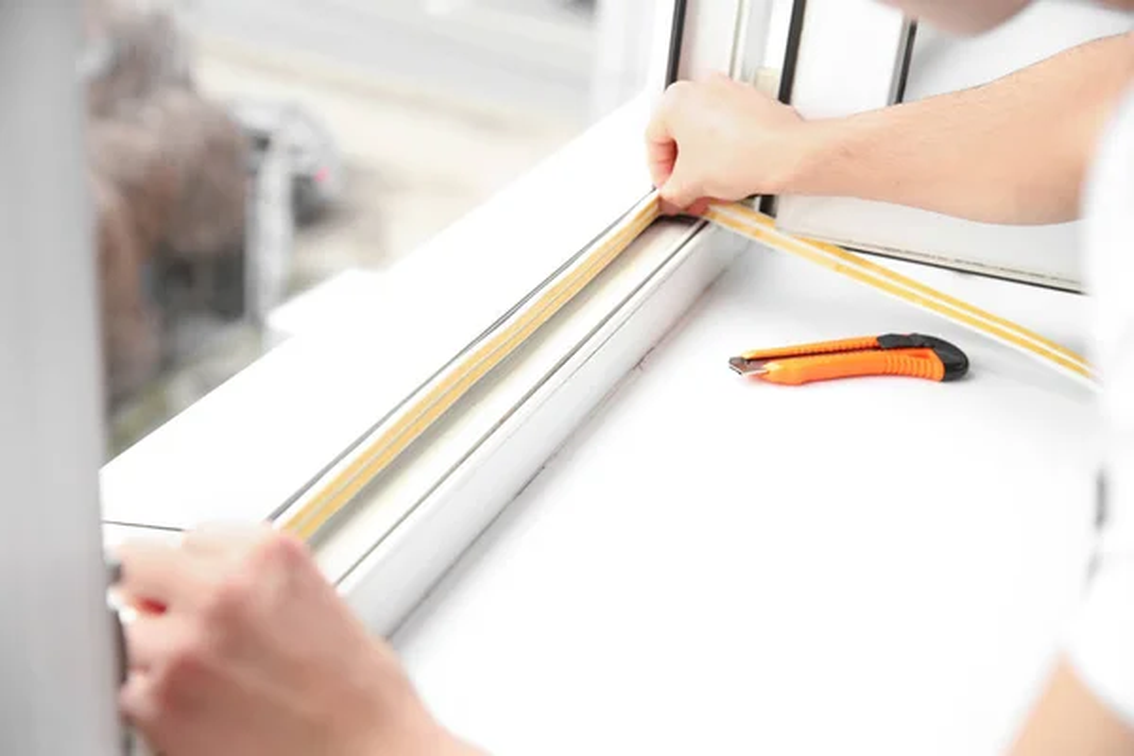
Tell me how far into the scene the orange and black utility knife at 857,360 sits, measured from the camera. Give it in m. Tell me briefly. The camera is separated from the orange and black utility knife at 857,360 by 1.107 m.
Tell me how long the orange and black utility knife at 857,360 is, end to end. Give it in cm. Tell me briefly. Taking its longest dimension, the orange and black utility knife at 857,360 measures about 14.0 cm.
